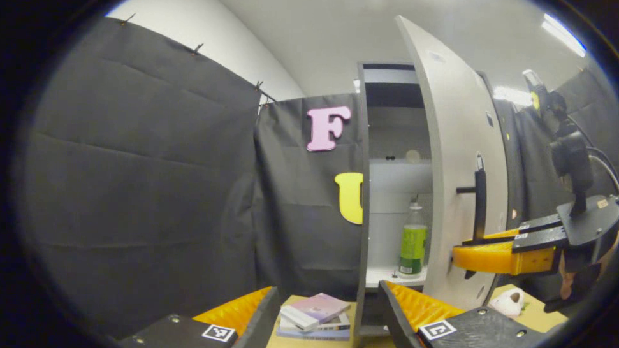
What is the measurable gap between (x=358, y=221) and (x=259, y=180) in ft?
2.245

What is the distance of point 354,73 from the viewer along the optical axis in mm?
2670

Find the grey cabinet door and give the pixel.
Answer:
(456, 164)

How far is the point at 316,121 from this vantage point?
1355 millimetres

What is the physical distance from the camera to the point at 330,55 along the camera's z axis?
2326 mm

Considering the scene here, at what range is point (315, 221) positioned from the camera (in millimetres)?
1149

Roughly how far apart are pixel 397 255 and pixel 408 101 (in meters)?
0.673

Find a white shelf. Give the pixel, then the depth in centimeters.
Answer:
(388, 275), 48.9 centimeters

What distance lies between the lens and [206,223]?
94.9cm

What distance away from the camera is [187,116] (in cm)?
89.6

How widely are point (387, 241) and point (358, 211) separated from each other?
16.25 inches

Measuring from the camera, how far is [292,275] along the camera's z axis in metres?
1.100

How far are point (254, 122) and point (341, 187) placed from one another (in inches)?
32.23

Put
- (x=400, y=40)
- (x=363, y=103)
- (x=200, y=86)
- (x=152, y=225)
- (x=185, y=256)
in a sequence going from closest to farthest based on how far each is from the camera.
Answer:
1. (x=363, y=103)
2. (x=152, y=225)
3. (x=185, y=256)
4. (x=200, y=86)
5. (x=400, y=40)

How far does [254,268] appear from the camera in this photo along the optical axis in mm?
1075

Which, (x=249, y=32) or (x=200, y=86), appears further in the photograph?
(x=249, y=32)

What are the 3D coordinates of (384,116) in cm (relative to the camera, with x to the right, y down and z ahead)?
(31.3, -27.8, 78.5)

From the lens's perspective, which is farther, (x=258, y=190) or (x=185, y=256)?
(x=258, y=190)

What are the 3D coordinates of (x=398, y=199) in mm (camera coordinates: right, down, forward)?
(339, 111, 718)

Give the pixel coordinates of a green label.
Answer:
(413,244)
